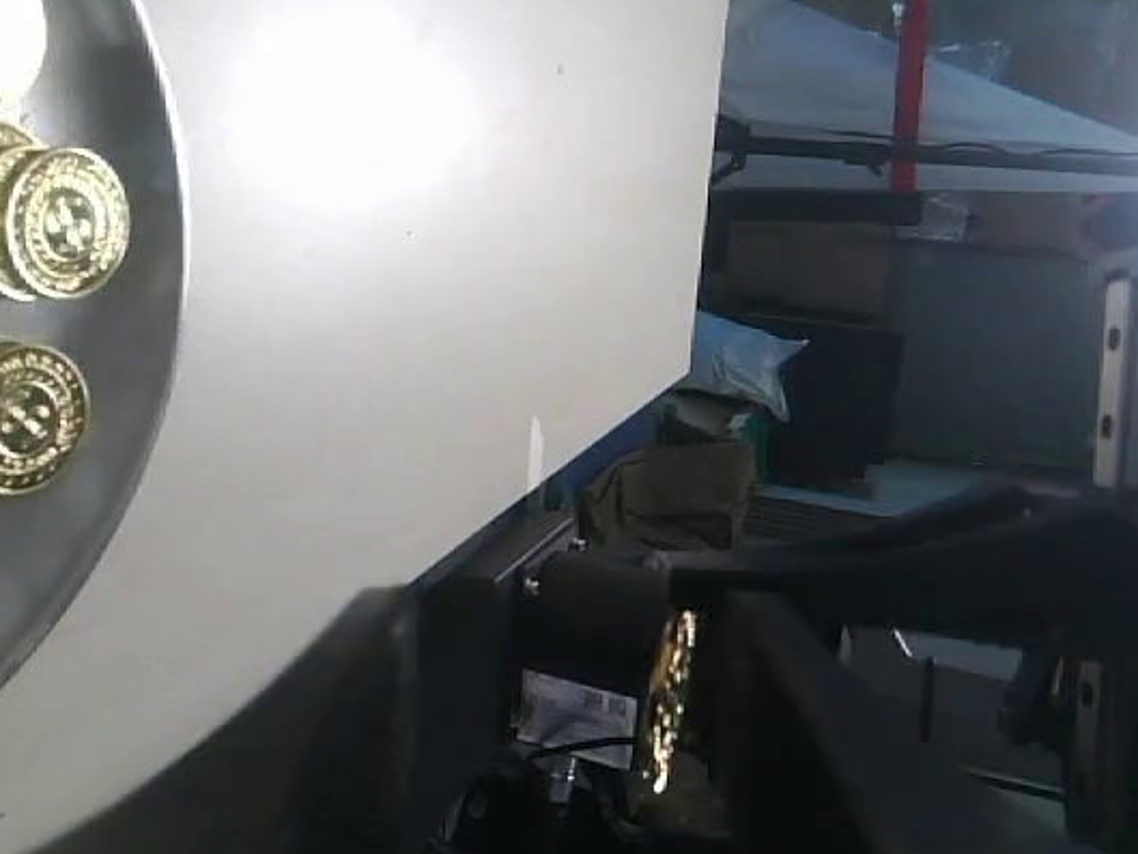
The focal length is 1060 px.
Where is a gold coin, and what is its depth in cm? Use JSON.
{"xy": [69, 207], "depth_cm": 23.3}
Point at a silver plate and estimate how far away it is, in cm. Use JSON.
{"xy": [97, 100], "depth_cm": 23.8}
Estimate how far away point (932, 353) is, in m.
3.483
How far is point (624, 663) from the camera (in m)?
0.501
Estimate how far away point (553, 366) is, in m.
0.570
